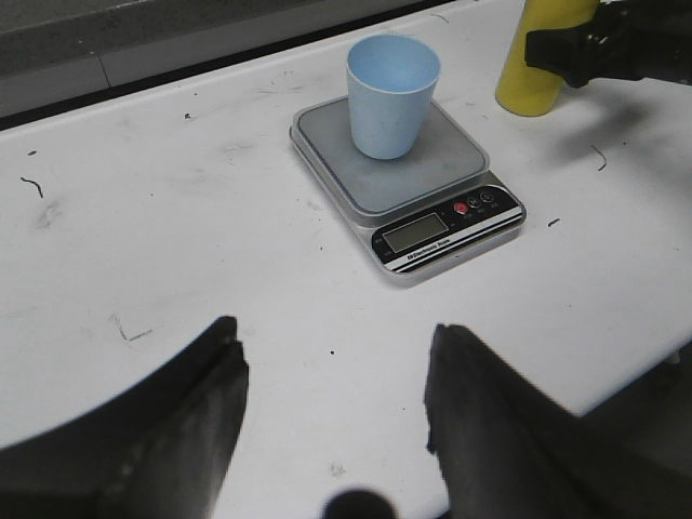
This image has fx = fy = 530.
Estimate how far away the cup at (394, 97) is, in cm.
43.1
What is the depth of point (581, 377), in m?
0.39
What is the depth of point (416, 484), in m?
0.34
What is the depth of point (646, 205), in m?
0.50
